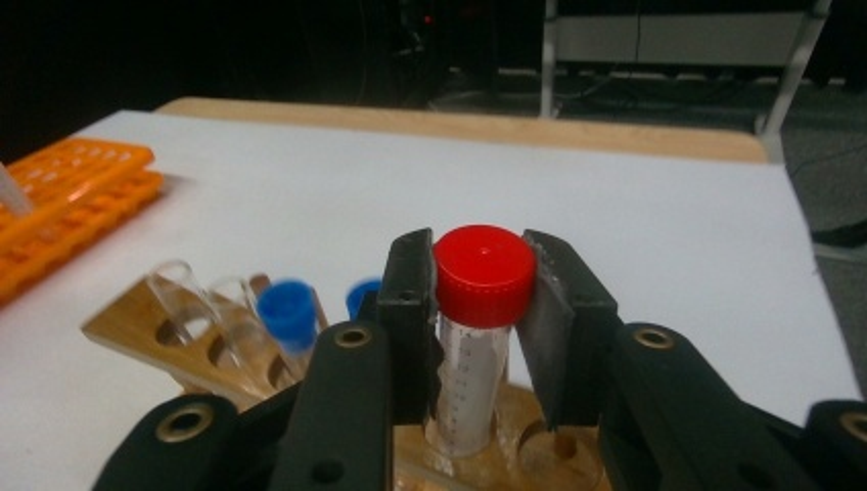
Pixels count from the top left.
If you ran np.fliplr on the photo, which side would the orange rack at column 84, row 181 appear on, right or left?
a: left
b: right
b
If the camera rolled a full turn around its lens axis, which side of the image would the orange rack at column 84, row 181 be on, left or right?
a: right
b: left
b
